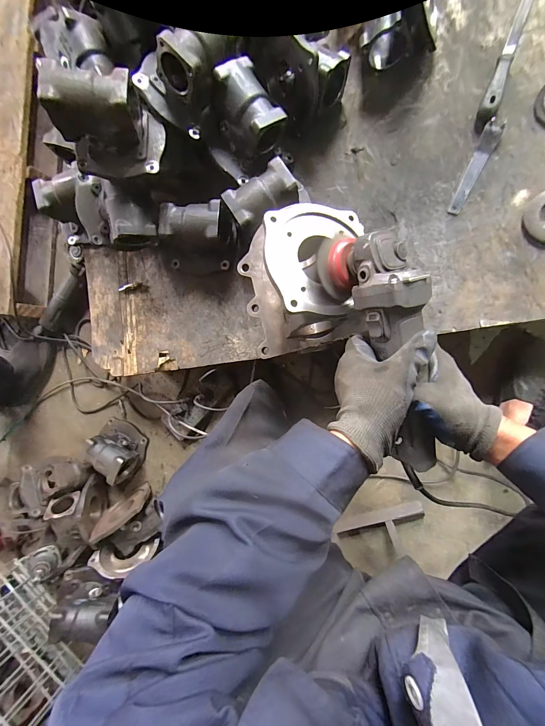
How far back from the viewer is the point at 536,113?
1.811 ft

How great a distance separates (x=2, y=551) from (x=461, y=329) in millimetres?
1483

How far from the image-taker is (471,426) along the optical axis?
1.006 feet

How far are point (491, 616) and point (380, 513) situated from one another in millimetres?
417

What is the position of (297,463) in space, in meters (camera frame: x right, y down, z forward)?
(0.023, 0.090, 0.274)

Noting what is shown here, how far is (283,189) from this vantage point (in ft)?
1.783

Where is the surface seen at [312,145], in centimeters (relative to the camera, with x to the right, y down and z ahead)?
(8.2, -44.8, 63.1)

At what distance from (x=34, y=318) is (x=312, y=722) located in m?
1.057

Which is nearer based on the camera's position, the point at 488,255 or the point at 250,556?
the point at 250,556

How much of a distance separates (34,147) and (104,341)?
0.661m

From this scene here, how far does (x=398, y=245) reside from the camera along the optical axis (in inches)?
13.02

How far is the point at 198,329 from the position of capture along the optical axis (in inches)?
27.10

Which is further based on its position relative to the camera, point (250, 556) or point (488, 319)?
point (488, 319)

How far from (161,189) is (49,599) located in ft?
3.668

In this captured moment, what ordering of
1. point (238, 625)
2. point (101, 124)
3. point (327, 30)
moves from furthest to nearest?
1. point (327, 30)
2. point (101, 124)
3. point (238, 625)

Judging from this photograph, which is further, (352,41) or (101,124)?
(352,41)

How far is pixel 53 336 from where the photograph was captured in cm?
87.8

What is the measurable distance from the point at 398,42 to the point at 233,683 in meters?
0.913

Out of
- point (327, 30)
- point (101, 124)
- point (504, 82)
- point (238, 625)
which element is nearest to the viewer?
point (238, 625)

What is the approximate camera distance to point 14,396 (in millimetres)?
904

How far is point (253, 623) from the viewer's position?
240 millimetres

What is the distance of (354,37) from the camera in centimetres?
61.7

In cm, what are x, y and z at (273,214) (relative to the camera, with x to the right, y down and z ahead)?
(0.1, -19.3, 39.7)
